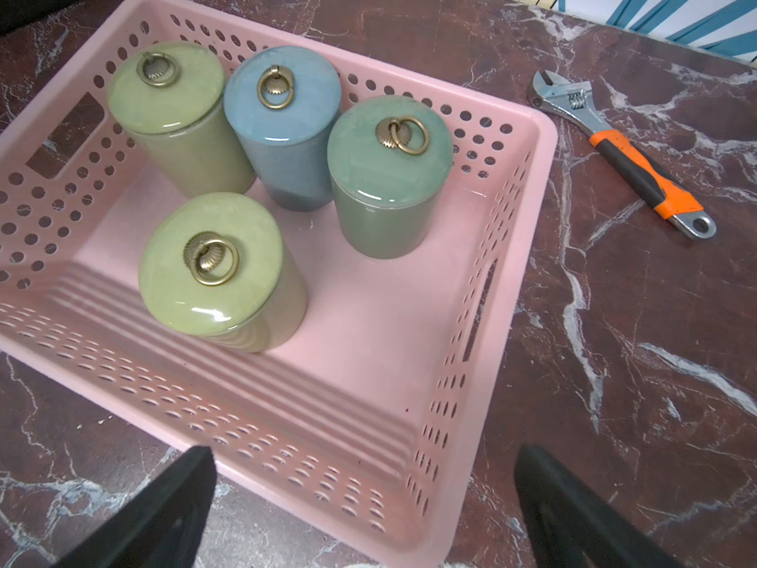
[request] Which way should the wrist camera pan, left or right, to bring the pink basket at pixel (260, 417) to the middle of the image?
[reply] left
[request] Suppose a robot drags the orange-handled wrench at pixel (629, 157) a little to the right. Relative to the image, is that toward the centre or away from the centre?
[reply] away from the centre
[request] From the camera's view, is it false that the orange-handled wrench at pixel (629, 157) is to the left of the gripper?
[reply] yes
